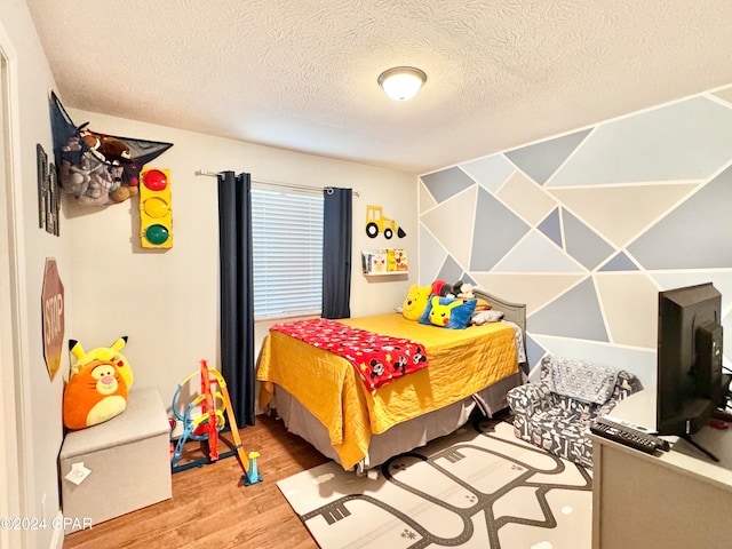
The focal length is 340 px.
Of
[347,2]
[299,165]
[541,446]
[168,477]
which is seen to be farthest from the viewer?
[299,165]

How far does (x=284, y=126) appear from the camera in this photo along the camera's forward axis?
2566 mm

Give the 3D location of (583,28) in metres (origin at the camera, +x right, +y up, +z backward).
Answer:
(0.96, 1.09, -1.50)

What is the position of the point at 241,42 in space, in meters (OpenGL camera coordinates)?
(-0.58, 1.09, -1.59)

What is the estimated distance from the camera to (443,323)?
3.07 metres

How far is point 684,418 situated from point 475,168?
2.77 meters

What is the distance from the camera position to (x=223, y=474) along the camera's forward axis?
7.19ft

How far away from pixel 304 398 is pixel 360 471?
588 millimetres

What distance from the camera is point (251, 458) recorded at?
6.94 ft

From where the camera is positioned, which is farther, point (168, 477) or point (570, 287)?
point (570, 287)

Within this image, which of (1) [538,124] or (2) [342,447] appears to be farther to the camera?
(1) [538,124]

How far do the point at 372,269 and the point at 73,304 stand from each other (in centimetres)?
246

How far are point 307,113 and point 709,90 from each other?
2.55m

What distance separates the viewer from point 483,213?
341 cm

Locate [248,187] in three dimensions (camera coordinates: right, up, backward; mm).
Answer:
(-968, 722, -2793)

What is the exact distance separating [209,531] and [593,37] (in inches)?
119

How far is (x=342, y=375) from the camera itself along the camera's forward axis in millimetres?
2018

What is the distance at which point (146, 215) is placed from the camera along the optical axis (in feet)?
8.07

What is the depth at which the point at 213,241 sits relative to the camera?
2783mm

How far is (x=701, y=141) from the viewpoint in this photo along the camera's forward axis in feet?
6.98

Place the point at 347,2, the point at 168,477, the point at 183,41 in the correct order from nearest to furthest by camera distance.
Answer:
1. the point at 347,2
2. the point at 183,41
3. the point at 168,477

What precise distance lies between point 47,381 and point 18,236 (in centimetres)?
78

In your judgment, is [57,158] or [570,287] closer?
[57,158]
